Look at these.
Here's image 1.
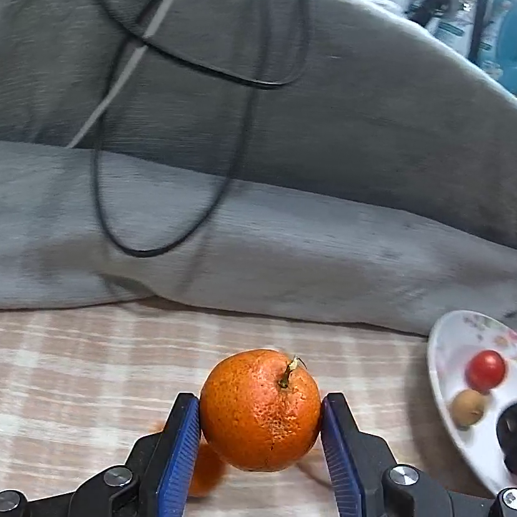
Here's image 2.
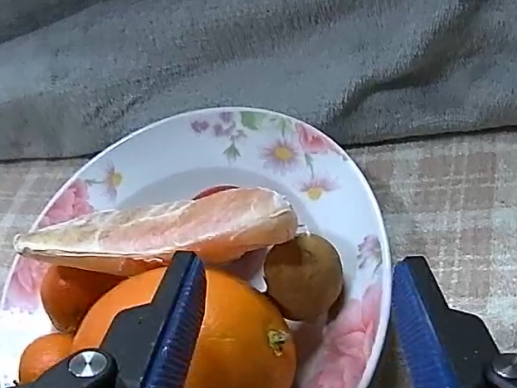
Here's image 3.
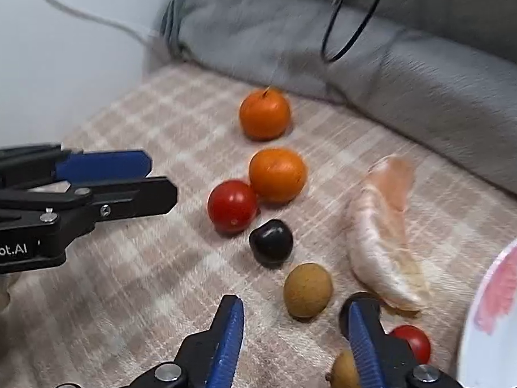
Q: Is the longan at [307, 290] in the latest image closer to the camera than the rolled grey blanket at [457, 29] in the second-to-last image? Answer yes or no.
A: Yes
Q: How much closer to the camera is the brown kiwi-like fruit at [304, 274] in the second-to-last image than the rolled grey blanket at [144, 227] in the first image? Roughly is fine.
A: 3 cm
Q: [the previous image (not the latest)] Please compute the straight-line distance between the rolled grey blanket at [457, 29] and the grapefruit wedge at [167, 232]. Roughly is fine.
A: 14 cm
